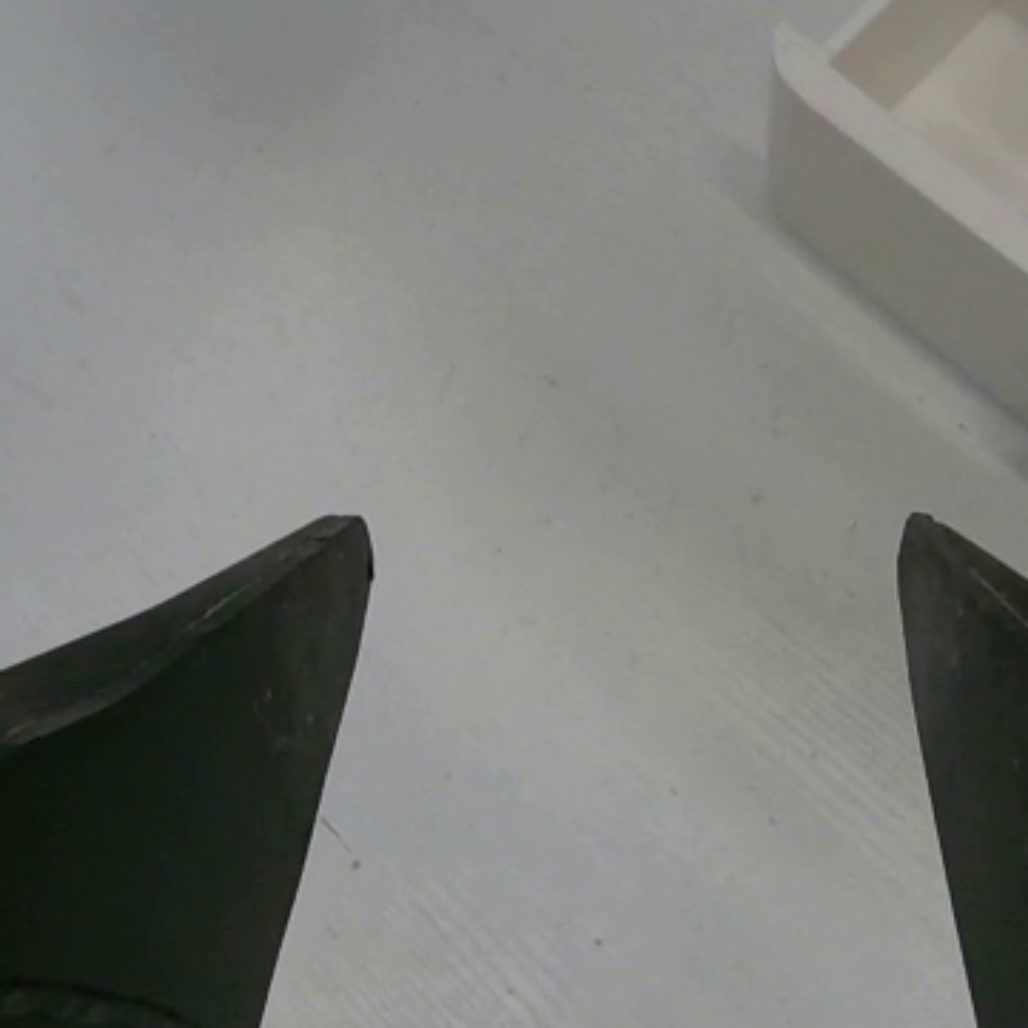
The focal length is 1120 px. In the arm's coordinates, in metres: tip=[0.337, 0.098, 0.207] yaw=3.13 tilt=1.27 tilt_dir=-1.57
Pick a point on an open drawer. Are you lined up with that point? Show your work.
Open drawer: at (932, 252)
Where the gripper would land if lowered straight down: (675, 725)
Error right in the image ≈ 0.074 m
Error up in the image ≈ 0.124 m
Image right, in the arm's axes = (cos(yaw), sin(yaw)) = (cos(3.13), sin(3.13)) = (-1.000, 0.012)
Image up, in the arm's axes = (-sin(yaw), cos(yaw)) = (-0.012, -1.000)
Move = error right × image right + error up × image up = 0.074 × (-1.000, 0.012) + 0.124 × (-0.012, -1.000) = (-0.075, -0.123) m
New position = tip + move = (0.337, 0.098) + (-0.075, -0.123) = (0.262, -0.025) m
Length of the move = √((-0.075)² + (-0.123)²) = 0.144 m
Lined up (within 0.02 m)? 0.144 ≥ 0.02, so no
